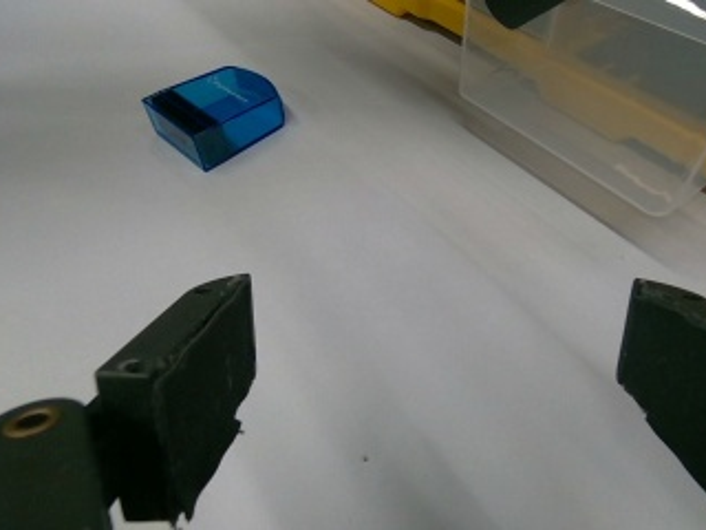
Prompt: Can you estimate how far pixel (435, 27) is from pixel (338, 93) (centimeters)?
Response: 10.4

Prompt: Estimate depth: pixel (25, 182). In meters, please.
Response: 0.256

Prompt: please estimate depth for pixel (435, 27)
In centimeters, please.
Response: 33.3

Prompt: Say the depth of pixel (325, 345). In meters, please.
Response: 0.180

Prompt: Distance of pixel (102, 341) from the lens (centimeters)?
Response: 19.1

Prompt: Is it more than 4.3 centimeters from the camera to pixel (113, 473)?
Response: yes

